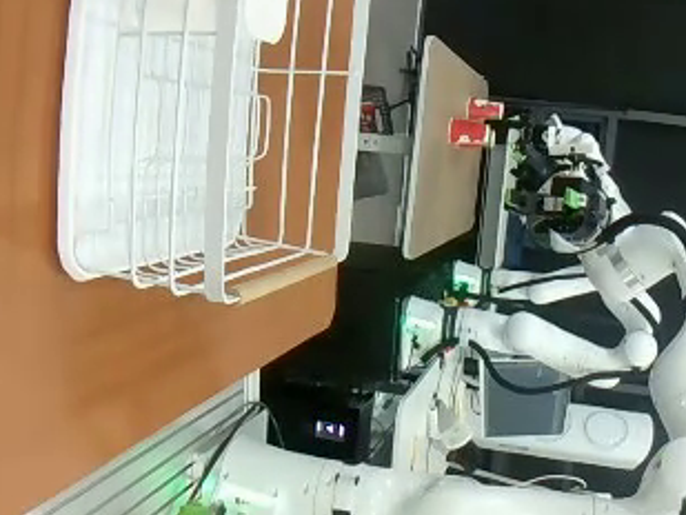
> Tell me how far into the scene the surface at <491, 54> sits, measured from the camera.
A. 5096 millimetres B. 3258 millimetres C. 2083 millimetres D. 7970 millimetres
B. 3258 millimetres
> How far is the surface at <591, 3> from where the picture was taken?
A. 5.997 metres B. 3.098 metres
B. 3.098 metres
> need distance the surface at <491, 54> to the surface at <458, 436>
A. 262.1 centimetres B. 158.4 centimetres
B. 158.4 centimetres
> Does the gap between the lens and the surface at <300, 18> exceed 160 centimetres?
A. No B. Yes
A. No
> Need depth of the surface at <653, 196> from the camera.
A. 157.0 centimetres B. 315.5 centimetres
B. 315.5 centimetres
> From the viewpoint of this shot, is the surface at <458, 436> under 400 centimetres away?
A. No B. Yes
B. Yes
